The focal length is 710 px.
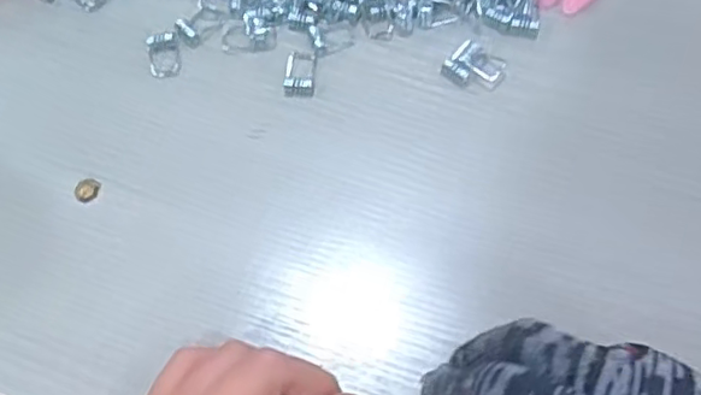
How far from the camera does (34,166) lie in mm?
340

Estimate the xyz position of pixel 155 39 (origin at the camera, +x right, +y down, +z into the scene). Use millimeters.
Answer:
(-97, -79, 355)

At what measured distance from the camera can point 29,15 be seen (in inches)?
14.56

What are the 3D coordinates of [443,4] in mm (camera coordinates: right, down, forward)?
(46, -96, 353)

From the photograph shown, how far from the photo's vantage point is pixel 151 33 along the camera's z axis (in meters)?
0.36

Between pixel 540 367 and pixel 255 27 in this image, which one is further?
pixel 255 27

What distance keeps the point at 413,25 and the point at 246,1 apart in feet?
0.28

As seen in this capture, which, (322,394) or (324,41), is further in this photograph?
(324,41)

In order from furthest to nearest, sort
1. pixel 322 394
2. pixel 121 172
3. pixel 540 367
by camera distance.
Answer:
pixel 121 172 → pixel 322 394 → pixel 540 367

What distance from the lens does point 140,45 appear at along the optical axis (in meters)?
0.36

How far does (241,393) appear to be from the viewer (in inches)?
9.68

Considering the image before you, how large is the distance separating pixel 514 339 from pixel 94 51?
25.3 cm

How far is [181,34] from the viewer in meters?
0.36

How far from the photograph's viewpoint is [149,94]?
1.147ft

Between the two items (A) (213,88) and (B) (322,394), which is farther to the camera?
(A) (213,88)

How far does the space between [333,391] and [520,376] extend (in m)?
0.08

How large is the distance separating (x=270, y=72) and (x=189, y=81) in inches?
1.59

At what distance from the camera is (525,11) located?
1.150 ft

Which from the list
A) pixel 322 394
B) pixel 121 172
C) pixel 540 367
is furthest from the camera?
pixel 121 172

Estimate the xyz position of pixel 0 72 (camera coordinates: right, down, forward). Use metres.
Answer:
(-0.177, -0.063, 0.359)

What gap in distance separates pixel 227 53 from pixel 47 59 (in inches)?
3.58

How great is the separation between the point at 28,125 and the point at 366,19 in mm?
175

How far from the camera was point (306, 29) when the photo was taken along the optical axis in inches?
14.03
